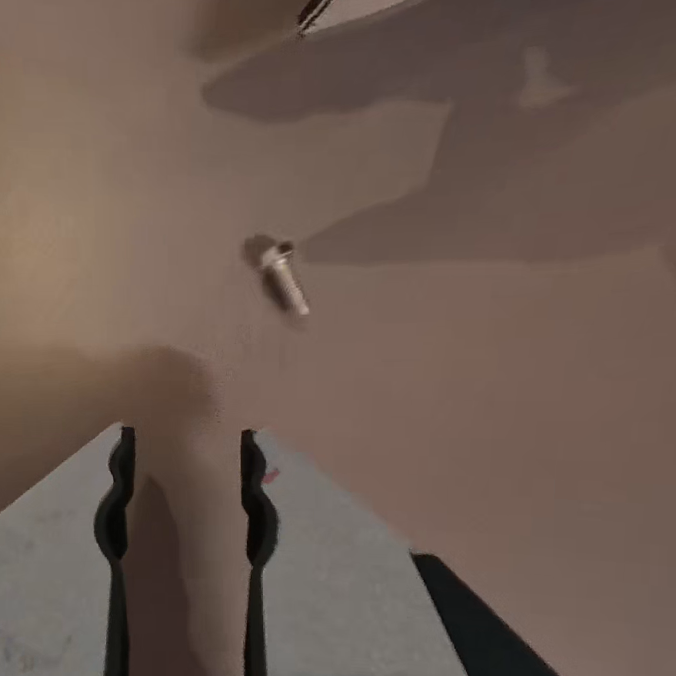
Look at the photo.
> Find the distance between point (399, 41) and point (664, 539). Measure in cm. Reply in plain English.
Roughly 17.2 cm in a straight line.
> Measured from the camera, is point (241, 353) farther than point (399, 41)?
no
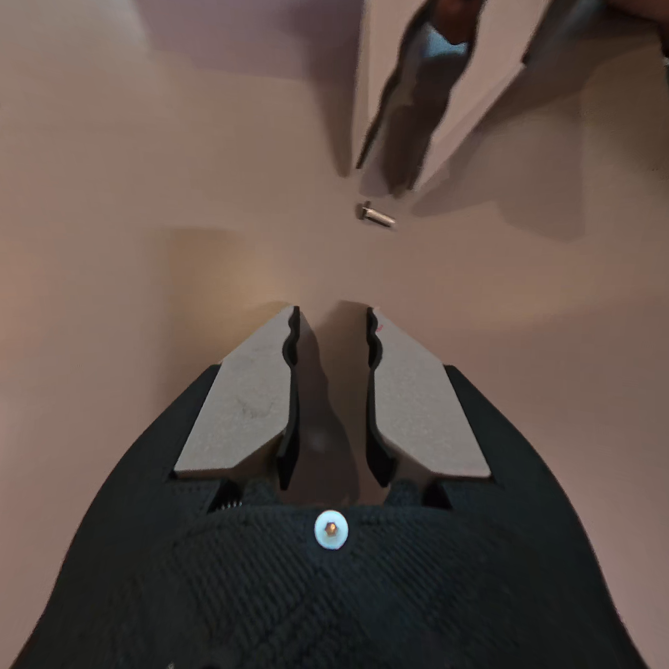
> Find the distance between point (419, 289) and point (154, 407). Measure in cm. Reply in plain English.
Roughly 15.6 cm in a straight line.
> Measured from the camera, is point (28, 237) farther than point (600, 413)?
yes
